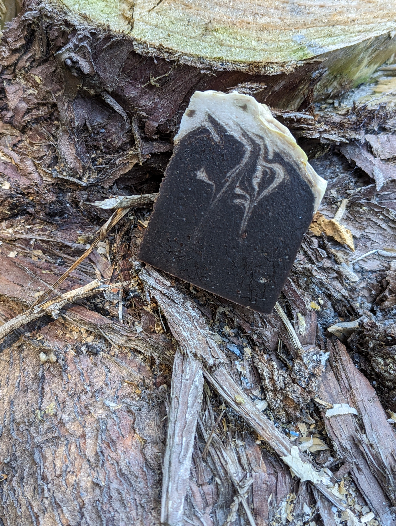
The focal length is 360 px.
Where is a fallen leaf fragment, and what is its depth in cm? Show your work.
Location: (331, 230)
Opposite edges: (312, 220), (353, 241)
Size in pixels = sqrt((353 - 312)^2 + (241 - 220)^2) = 46 px
Actual size ≈ 2.2 cm
Distance from the camera = focal length * actual size / size in pixels = 360 * 2.2 / 46 = 17.2 cm
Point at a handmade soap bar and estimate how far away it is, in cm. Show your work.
Location: (233, 201)
Opposite edges: (226, 298), (239, 94)
Size in pixels = sqrt((239 - 226)^2 + (298 - 94)^2) = 204 px
Actual size ≈ 7.8 cm
Distance from the camera = focal length * actual size / size in pixels = 360 * 7.8 / 204 = 13.8 cm
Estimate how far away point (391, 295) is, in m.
0.153
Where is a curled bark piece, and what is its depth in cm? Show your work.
Location: (219, 371)
Opposite edges: (143, 270), (338, 507)
Size in pixels = sqrt((338 - 143)^2 + (507 - 270)^2) = 307 px
Actual size ≈ 12.2 cm
Distance from the camera = focal length * actual size / size in pixels = 360 * 12.2 / 307 = 14.3 cm
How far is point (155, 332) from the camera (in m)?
0.149
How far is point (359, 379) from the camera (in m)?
0.146
